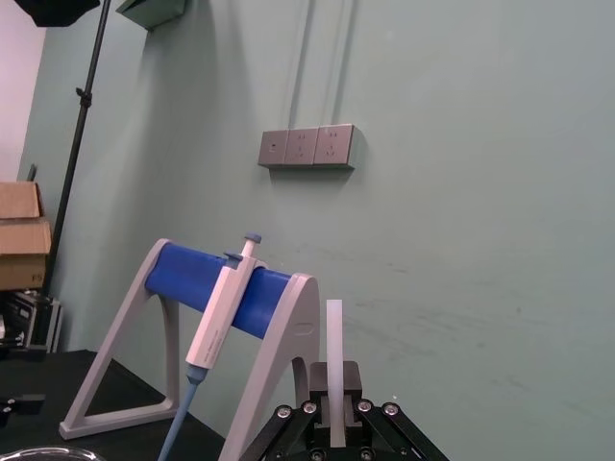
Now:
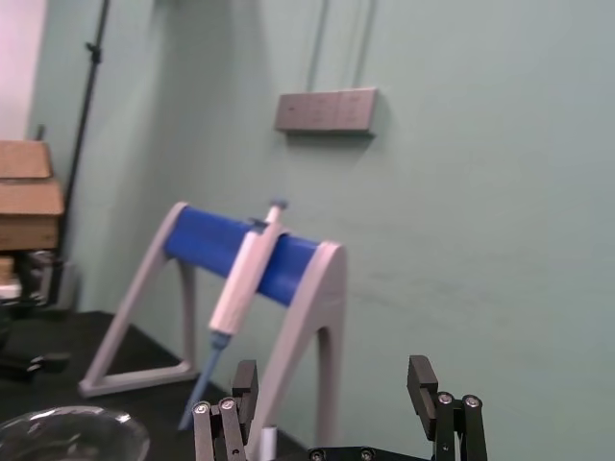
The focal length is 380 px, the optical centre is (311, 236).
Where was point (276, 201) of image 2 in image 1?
[250, 235]
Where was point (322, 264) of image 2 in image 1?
[293, 296]
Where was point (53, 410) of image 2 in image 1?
[19, 452]
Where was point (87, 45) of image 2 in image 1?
[77, 90]
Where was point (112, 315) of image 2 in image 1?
[95, 354]
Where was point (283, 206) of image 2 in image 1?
[258, 240]
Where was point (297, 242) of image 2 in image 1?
[271, 275]
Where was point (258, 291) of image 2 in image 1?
[233, 324]
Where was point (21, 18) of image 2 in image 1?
[17, 66]
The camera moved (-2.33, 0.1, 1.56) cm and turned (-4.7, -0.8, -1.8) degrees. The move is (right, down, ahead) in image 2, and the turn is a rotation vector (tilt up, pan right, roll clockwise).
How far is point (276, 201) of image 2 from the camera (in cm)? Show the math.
Same point in image 1: (250, 235)
Lens distortion: small
With the camera's turn undone = (250, 235) rotated by (4.7, 0.8, 1.8) degrees = (256, 202)
Shift in x = 256 - 276 = -20 px
Pixels from centre = 256 - 311 = -55 px
Depth = (focal length · move right - pixels from centre · move ahead) / shift = (380 · (-2.33) - (-55) · 1.56) / (-20) = (-885.4 - (-85.8)) / (-20) = -799.6 / (-20) = 40.0 cm
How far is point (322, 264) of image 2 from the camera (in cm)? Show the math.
Same point in image 1: (293, 296)
Lens distortion: small
With the camera's turn undone = (293, 296) rotated by (4.7, 0.8, 1.8) degrees = (297, 264)
Shift in x = 297 - 322 = -25 px
Pixels from centre = 297 - 311 = -14 px
Depth = (focal length · move right - pixels from centre · move ahead) / shift = (380 · (-2.33) - (-14) · 1.56) / (-25) = (-885.4 - (-21.84)) / (-25) = -863.56 / (-25) = 34.5 cm
